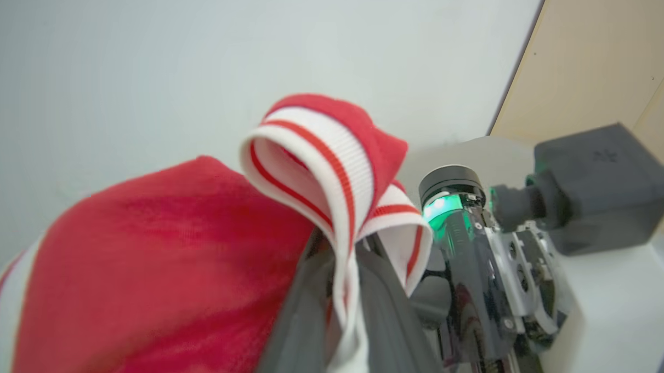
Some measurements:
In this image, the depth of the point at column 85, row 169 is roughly 41.0 cm.
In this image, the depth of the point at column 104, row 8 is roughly 35.4 cm.
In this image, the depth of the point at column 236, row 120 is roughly 54.7 cm.
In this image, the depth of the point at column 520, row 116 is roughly 131.6 cm.
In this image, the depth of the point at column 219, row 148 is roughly 54.7 cm.
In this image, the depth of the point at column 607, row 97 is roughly 107.8 cm.
